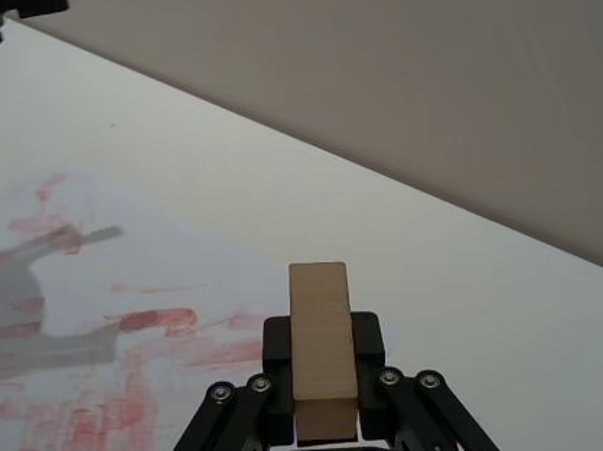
From the look of it, point x=370, y=35 is 0.410 m from the camera.
Given point x=434, y=128 and point x=137, y=396, the farther one from the lens is point x=434, y=128.
Point x=414, y=401 sits 0.139 m from the camera.
Checking point x=377, y=304 against point x=342, y=30, the one with less depth is point x=377, y=304.
Taking depth into account, point x=137, y=396 and point x=377, y=304 are 0.143 m apart.
In camera coordinates, point x=100, y=162 has a depth of 0.441 m.
